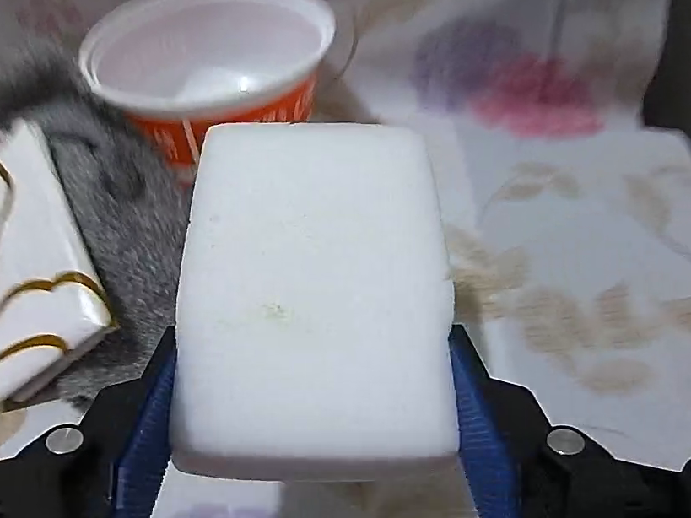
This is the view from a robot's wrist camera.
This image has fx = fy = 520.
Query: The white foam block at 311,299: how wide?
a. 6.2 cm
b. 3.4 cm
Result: a. 6.2 cm
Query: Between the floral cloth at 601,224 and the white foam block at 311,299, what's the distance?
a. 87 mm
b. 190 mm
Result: b. 190 mm
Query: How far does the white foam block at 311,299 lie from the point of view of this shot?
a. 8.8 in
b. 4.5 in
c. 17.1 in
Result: b. 4.5 in
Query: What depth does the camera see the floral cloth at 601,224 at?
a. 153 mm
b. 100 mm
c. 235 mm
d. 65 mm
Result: c. 235 mm
